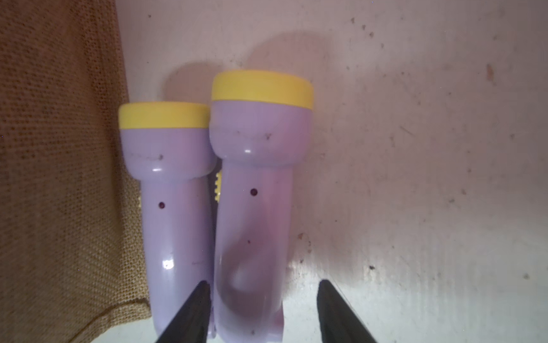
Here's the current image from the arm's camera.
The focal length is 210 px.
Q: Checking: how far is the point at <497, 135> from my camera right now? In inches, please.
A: 3.9 in
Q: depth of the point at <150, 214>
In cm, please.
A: 9.9 cm
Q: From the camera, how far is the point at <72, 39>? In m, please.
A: 0.113 m
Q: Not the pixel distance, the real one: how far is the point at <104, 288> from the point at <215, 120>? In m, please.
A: 0.141 m
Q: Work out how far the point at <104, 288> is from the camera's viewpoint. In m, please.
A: 0.138 m
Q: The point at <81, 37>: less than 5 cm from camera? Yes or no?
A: No
